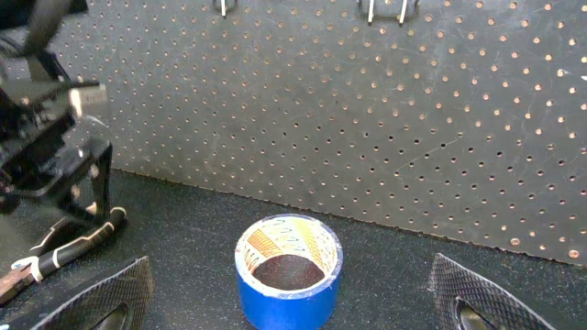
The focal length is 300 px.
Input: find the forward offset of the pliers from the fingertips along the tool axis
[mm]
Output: Moving straight along its axis, the tool tip reaches the level of the pliers after 129 mm.
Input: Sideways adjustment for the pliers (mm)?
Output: Lining my fingers up with the pliers takes a sideways move of 227 mm left.
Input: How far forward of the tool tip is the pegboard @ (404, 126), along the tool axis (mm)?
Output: Only counting the approach direction, the pegboard is forward of the fingertip plane by 224 mm.
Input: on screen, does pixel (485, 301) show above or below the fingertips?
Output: In the image, pixel (485, 301) is below the fingertips.
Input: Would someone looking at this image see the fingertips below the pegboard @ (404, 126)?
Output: Yes.
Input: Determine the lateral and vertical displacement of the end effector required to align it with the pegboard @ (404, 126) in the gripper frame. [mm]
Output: The in-plane displacement from the gripper axis to the pegboard @ (404, 126) amounts to 113 mm right and 36 mm down.
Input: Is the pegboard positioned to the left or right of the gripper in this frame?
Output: In this image, the pegboard sits on the gripper's right.
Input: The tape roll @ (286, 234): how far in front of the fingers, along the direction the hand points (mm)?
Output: The forward distance from the fingertips along the approach axis to the tape roll is 137 mm.
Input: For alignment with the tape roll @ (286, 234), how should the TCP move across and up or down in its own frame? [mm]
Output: The in-plane displacement from the gripper axis to the tape roll @ (286, 234) amounts to 8 mm left and 107 mm down.
